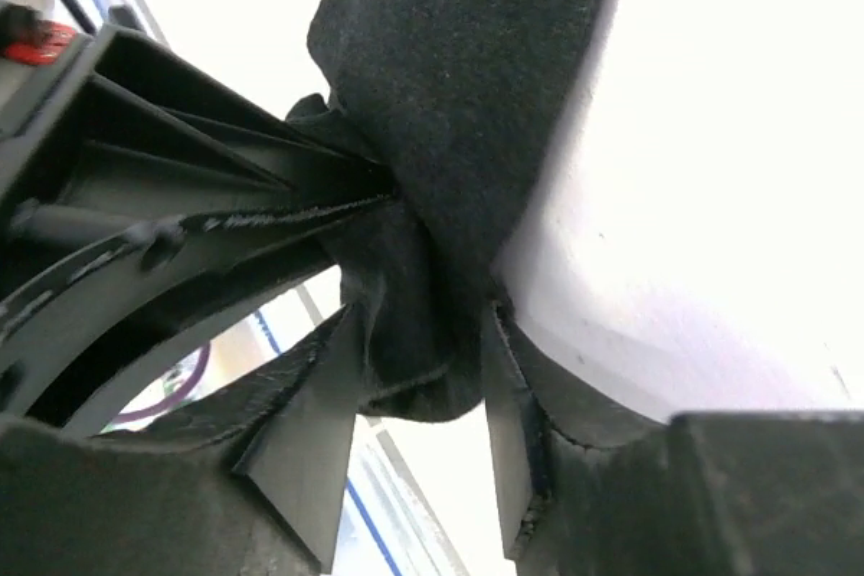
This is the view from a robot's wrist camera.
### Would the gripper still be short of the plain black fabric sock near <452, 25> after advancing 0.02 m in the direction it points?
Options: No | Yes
Yes

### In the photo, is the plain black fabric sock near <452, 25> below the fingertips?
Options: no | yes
no

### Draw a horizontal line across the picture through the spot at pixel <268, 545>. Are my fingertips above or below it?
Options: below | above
above

